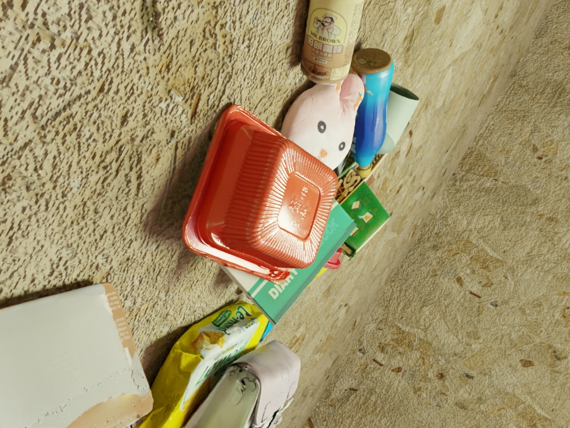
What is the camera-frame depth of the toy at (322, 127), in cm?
76.4
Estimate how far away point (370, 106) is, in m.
0.86
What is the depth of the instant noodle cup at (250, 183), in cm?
63.8
